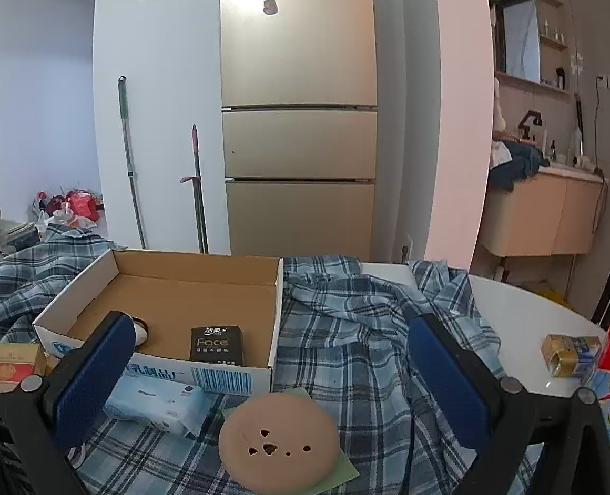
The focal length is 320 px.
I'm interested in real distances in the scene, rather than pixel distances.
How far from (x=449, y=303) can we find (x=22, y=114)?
3.278 m

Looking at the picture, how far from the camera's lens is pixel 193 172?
5.209ft

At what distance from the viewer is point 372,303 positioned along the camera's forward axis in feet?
1.146

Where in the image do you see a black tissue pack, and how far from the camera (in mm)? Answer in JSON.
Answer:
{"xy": [217, 344], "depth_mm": 278}

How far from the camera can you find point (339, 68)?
92.5 cm

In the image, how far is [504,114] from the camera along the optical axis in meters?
1.368

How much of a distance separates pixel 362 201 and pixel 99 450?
103.9cm

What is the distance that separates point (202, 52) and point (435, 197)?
1.274 m

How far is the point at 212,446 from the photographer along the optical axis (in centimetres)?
20.1

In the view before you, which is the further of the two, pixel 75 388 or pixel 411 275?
pixel 411 275

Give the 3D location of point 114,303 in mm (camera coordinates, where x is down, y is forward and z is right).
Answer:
(74, 344, -231)

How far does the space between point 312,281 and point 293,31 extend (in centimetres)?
86.4

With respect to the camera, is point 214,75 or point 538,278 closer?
point 214,75

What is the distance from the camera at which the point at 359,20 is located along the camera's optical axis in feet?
2.800

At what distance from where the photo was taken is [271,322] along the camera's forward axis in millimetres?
346

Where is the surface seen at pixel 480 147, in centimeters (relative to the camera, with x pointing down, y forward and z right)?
(-36.7, 107.7, 69.2)

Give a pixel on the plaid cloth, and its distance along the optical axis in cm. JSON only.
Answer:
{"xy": [339, 332], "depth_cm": 33.5}

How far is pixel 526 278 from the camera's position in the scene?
172.8 centimetres

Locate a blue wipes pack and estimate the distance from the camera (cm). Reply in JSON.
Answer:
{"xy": [158, 402], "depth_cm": 20.1}

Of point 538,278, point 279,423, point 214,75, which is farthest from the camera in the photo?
point 538,278
